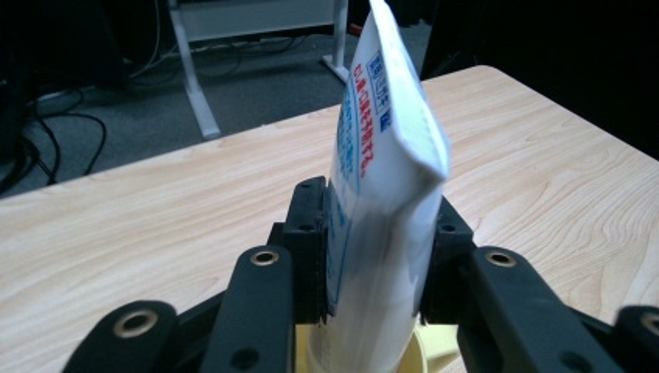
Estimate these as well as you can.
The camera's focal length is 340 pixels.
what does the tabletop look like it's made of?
light wood or wood laminate
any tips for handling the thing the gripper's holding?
keep the grip gentle so it doesn't get squashed and squeeze out what's inside.
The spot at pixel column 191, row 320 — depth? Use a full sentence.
Measured from the camera, the spot at pixel column 191, row 320 is 0.065 metres away.
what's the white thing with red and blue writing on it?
looks like a squeeze tube, maybe toothpaste
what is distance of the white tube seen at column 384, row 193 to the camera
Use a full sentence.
From where the picture was taken, the white tube seen at column 384, row 193 is about 0.058 metres away.
